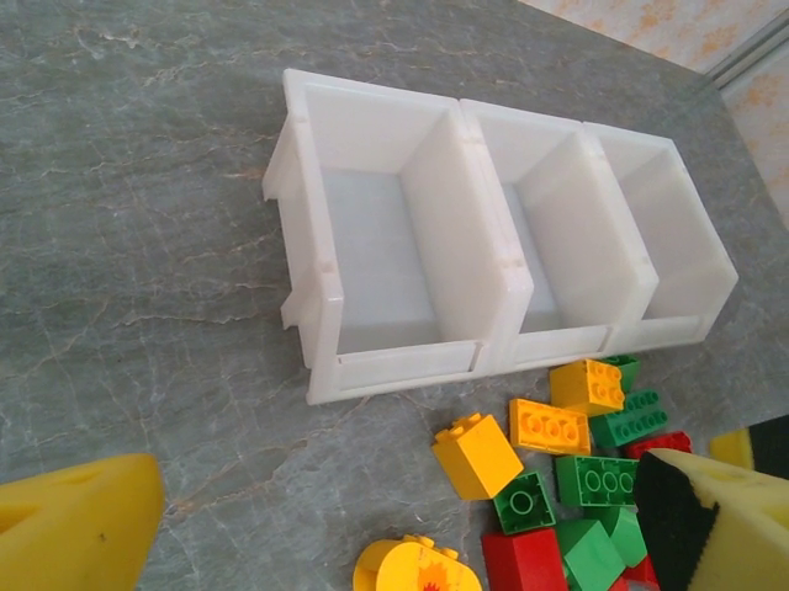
If this photo were printed on thin paper and held up to a light, would the green lego @ (642, 418) look to the left or right of the small orange-yellow rectangular plastic brick @ (477, 458) when seen from the back? left
Assuming x increases rightward, does the green lego @ (642, 418) have a larger x-coordinate than the image's centre pixel? yes
